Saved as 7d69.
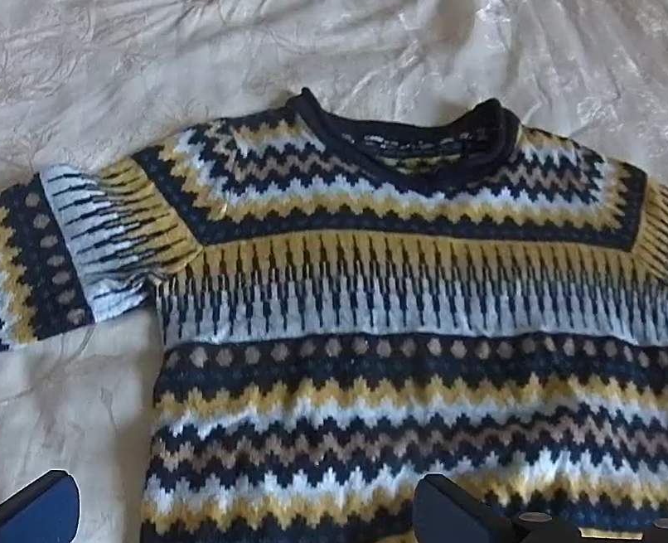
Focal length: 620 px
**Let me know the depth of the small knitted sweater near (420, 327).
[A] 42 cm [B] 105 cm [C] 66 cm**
A

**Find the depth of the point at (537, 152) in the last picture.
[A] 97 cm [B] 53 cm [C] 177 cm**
B

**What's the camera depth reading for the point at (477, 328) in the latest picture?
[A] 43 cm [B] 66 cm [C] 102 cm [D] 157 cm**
A

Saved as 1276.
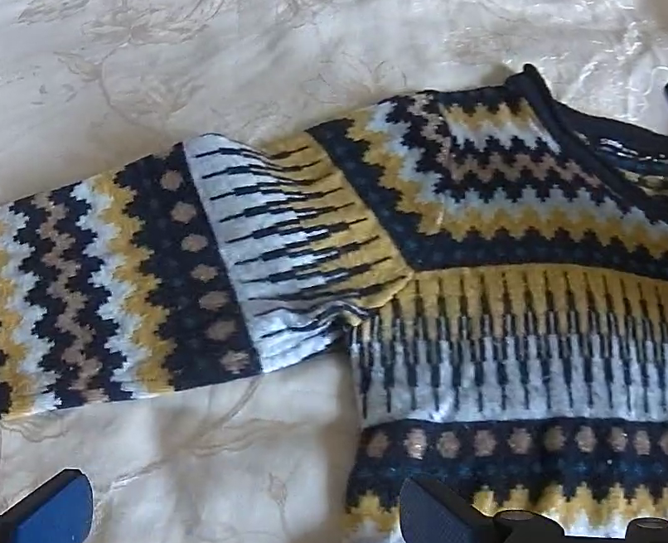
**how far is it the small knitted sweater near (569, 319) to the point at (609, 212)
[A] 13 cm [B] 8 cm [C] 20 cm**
B

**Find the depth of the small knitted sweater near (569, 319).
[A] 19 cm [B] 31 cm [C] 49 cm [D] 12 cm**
B

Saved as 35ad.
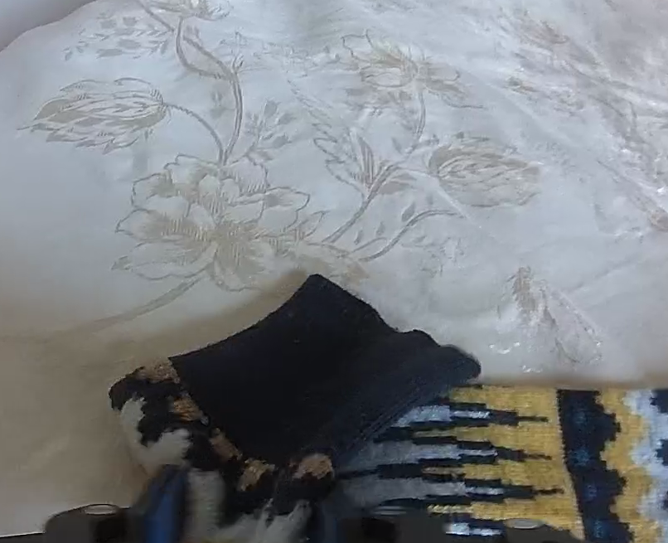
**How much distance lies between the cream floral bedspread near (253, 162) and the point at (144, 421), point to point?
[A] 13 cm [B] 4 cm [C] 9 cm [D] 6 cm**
A

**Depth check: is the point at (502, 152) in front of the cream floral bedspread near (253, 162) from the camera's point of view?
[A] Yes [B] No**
B

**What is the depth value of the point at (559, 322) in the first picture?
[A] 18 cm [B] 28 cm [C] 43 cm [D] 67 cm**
C

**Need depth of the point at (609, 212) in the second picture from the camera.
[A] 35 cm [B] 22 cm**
A

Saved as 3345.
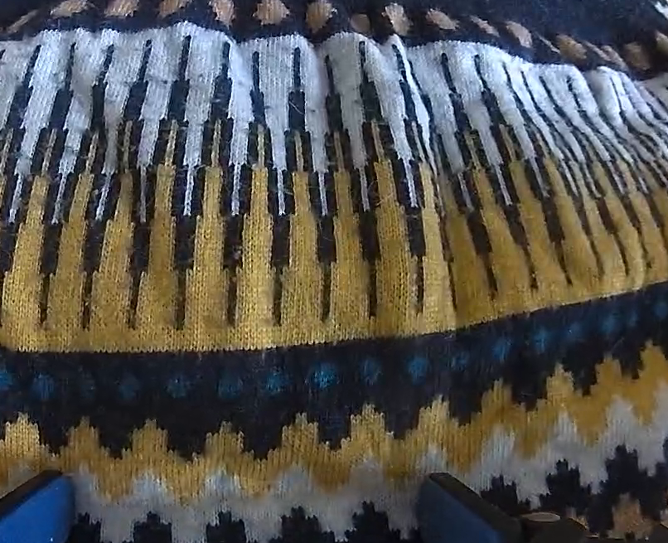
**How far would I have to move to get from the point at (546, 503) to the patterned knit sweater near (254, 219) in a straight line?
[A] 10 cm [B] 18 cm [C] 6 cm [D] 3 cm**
A

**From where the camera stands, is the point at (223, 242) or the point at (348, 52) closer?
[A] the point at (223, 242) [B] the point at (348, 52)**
A

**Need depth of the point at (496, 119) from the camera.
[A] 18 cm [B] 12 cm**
A

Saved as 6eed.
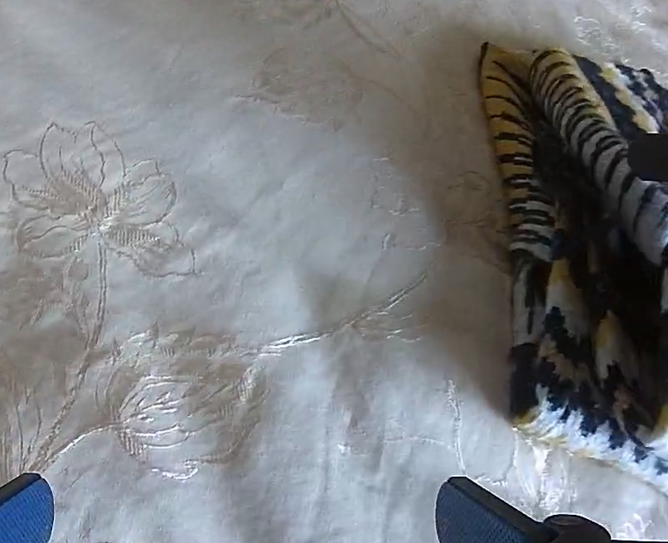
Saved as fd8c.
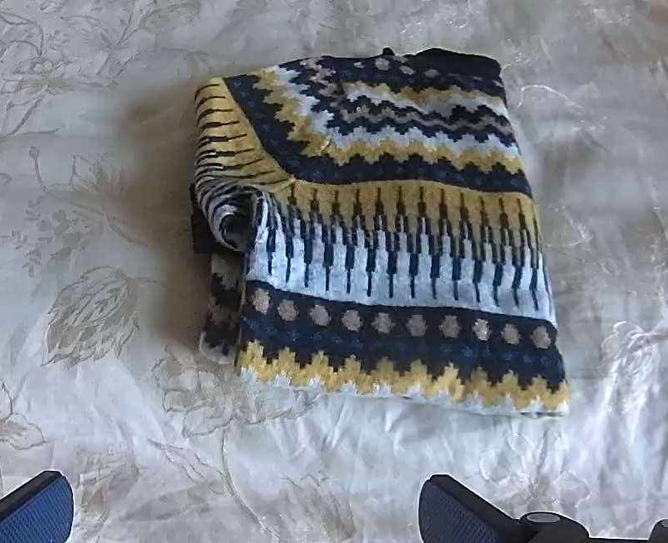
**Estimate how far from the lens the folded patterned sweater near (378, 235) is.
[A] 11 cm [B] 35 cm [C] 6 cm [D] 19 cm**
B

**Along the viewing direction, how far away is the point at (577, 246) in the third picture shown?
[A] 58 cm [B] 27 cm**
B

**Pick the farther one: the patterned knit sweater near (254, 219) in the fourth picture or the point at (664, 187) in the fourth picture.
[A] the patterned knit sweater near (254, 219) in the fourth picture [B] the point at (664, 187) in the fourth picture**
B

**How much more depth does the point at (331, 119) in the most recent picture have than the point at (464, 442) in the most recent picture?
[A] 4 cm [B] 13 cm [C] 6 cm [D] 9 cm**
C

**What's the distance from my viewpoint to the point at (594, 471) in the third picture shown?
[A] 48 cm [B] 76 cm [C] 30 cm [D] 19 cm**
D

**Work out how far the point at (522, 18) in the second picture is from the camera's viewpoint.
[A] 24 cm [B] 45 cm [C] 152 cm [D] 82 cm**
B

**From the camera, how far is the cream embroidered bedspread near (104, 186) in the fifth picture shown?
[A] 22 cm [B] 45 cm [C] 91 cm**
A

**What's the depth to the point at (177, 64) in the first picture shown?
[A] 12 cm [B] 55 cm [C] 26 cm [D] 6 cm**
B

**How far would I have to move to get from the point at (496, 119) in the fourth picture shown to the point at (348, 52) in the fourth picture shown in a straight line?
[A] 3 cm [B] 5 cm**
B

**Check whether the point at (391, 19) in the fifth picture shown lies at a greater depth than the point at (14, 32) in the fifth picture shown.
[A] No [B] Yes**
B

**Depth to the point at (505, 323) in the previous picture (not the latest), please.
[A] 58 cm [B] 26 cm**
B

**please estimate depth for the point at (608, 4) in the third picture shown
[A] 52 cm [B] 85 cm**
A

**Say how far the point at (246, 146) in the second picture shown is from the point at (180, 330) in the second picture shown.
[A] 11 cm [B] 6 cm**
A

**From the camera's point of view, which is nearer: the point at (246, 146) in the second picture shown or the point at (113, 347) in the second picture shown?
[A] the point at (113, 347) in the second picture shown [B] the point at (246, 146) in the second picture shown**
A

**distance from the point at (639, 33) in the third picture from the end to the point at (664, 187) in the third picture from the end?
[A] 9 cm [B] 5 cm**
A

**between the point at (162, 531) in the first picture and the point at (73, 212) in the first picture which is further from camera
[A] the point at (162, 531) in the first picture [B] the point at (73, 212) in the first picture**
B

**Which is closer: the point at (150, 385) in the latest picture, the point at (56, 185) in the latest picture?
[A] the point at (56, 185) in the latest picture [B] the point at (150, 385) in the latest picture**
B

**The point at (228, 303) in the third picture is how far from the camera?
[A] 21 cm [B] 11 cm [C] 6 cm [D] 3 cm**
A

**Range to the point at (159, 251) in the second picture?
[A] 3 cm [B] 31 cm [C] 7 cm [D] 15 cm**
B

